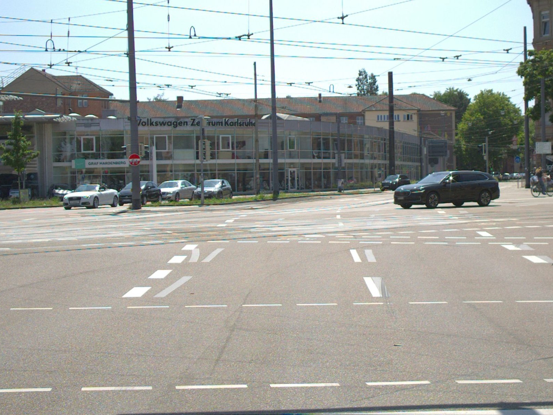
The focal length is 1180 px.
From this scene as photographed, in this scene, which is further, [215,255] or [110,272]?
[215,255]

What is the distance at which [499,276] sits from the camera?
18.9 m

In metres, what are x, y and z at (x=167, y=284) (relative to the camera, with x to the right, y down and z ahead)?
(-1.64, 1.14, 17.73)

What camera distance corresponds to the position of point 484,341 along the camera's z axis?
11.4m

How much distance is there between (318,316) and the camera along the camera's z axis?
534 inches

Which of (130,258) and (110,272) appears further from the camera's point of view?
(130,258)

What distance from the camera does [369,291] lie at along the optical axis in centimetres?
1671

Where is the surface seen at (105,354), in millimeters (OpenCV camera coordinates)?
(-1509, 1298, 10515)

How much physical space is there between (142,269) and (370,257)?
4.74 m

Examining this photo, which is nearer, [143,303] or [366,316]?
[366,316]

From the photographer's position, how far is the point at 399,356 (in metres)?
10.4

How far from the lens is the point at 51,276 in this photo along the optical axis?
62.5ft

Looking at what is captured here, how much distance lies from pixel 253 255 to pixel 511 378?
14109 millimetres

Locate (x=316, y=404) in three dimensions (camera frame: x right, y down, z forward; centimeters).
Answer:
(28, 135, 820)

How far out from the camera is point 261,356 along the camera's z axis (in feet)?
34.3

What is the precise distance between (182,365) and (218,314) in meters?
4.00

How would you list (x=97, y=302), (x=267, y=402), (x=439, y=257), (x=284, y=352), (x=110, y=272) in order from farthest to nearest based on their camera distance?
(x=439, y=257) → (x=110, y=272) → (x=97, y=302) → (x=284, y=352) → (x=267, y=402)

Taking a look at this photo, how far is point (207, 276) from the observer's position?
19.0m

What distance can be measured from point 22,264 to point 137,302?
6.90m

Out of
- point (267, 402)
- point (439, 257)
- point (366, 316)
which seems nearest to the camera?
point (267, 402)

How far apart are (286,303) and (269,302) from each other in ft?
0.81

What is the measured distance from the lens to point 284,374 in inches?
370

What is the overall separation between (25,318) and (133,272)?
6.23 meters
